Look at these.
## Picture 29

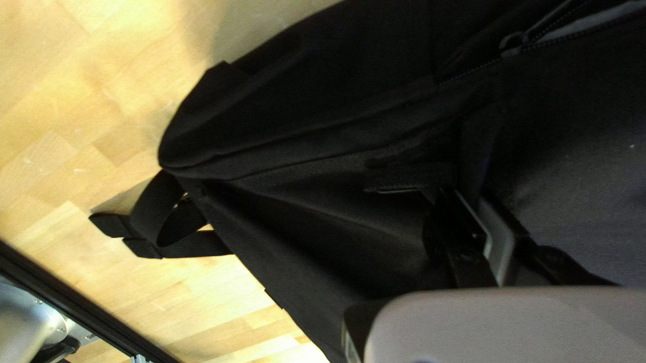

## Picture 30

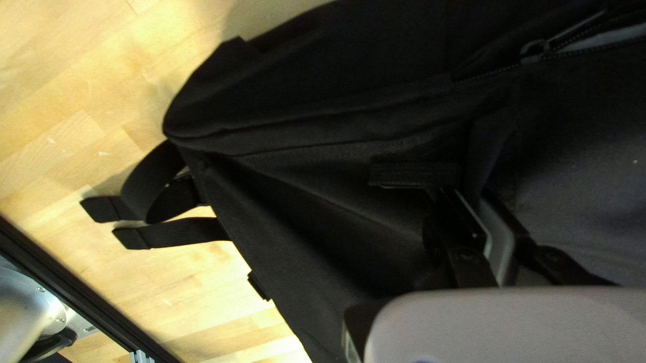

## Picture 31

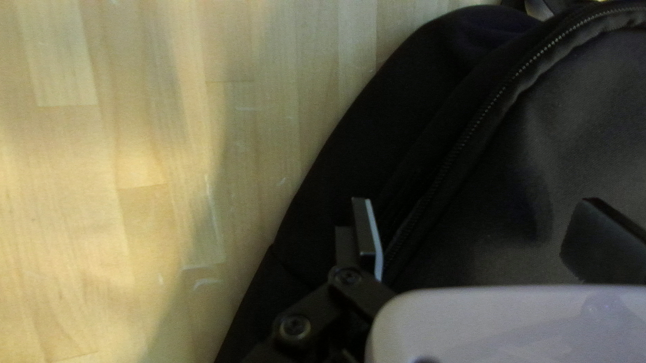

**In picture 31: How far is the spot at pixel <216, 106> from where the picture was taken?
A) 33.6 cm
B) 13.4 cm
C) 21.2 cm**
C

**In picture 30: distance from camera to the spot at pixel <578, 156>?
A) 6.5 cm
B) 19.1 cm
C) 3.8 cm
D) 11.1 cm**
B

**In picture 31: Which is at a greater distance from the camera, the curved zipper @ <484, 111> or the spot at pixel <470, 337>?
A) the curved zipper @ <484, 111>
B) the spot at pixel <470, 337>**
A

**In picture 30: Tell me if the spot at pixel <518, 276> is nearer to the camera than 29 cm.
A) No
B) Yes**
B

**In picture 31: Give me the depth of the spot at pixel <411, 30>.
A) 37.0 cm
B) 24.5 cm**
B

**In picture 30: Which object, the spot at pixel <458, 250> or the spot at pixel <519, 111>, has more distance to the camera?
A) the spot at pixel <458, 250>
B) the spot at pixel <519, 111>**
B

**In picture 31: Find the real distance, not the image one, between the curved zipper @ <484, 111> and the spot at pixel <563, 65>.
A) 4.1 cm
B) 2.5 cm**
A

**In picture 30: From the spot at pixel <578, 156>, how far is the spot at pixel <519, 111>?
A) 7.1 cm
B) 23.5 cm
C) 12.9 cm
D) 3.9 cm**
D

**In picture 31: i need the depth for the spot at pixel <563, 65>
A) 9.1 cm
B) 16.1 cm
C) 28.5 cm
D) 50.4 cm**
B

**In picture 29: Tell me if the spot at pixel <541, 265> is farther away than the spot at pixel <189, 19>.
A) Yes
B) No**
B

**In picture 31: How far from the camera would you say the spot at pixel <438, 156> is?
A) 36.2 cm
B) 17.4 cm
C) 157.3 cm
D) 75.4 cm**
B

